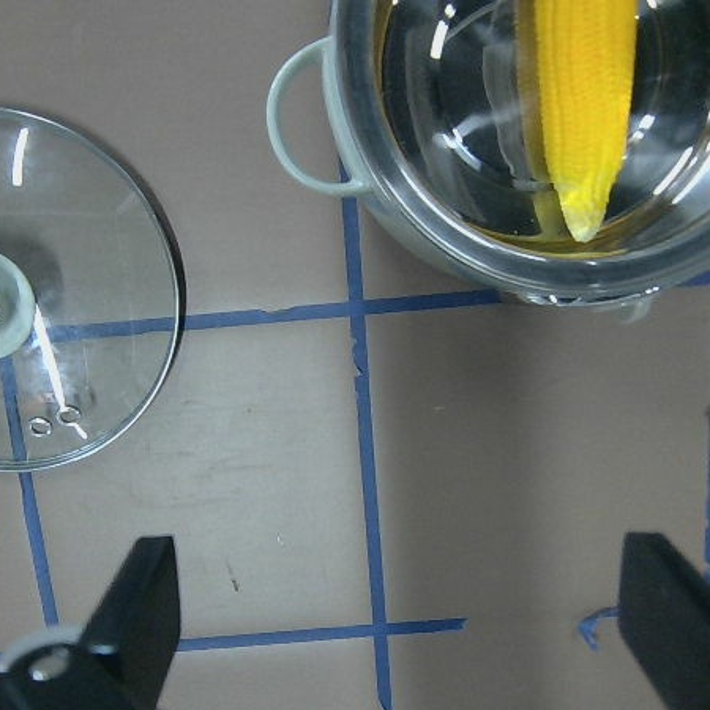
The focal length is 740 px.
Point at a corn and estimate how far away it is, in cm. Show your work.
Location: (586, 38)
Edge pixels: (541, 121), (627, 121)
Size in the image = 627 - 541 = 86 px
Real size: about 4.2 cm
Depth = focal length * real size / size in the image = 740 * 4.2 / 86 = 36.1 cm
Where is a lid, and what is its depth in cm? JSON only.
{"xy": [3, 295], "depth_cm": 44.2}
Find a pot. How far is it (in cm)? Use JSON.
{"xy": [431, 106], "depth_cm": 41.4}
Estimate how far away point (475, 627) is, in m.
0.534
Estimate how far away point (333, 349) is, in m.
0.489
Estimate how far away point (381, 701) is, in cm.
54.7
